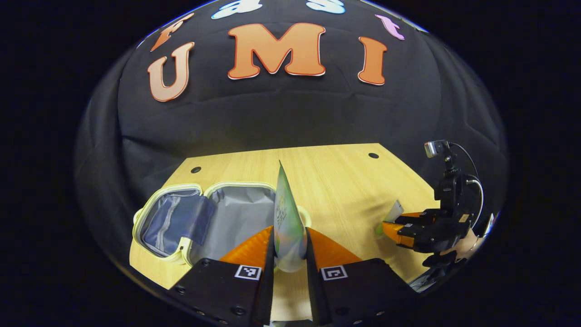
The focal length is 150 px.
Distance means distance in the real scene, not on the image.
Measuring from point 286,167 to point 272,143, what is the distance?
181 mm

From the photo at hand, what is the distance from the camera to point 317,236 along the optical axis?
0.119m

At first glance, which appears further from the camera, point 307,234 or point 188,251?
point 188,251

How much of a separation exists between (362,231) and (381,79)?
0.745 metres

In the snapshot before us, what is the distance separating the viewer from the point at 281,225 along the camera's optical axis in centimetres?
11.3

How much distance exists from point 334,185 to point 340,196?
0.199 ft

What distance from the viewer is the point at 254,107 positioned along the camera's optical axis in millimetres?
557

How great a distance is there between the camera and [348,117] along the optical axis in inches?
24.99

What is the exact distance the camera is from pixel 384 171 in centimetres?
54.3

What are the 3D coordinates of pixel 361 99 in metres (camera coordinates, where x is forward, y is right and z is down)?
(0.568, 0.342, -0.364)

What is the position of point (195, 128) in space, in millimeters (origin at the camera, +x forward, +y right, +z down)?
(576, -455, -208)

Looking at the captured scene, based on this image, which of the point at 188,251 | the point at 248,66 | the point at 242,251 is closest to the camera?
the point at 242,251

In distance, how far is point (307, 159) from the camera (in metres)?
0.661

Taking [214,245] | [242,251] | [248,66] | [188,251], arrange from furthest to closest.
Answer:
[248,66], [214,245], [188,251], [242,251]

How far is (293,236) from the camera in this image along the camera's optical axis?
10.5 centimetres

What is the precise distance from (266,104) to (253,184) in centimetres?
37.7

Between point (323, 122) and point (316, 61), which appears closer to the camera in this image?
point (316, 61)

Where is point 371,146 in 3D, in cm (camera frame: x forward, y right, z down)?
(76.7, 49.5, -13.7)

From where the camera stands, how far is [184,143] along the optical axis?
61.9cm

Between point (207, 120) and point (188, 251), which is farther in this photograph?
point (207, 120)

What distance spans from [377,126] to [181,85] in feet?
3.301

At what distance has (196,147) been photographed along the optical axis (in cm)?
65.5

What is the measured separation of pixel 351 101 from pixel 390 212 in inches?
22.22
